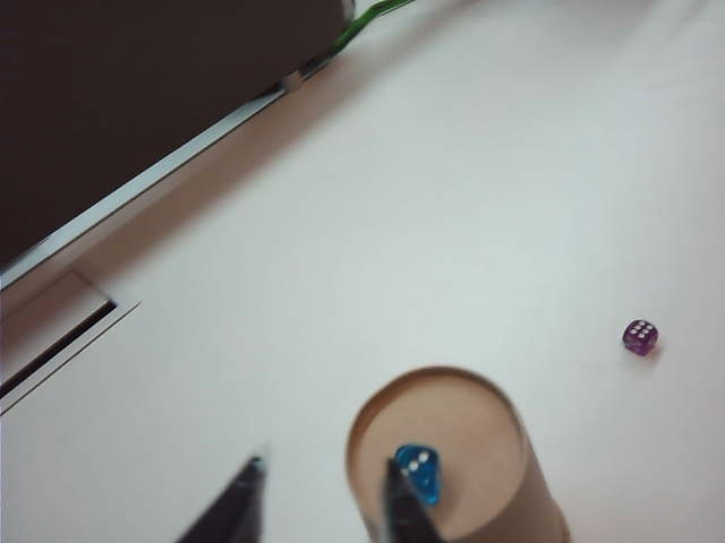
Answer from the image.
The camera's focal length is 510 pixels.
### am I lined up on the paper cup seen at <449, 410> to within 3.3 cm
no

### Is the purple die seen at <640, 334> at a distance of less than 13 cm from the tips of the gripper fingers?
no

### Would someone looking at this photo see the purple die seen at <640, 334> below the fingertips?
no

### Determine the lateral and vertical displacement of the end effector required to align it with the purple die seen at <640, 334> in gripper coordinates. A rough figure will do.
right: 14 cm; down: 7 cm

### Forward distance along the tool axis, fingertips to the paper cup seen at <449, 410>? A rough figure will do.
5 cm

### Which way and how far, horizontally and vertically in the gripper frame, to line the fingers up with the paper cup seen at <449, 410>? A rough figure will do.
right: 3 cm; down: 3 cm

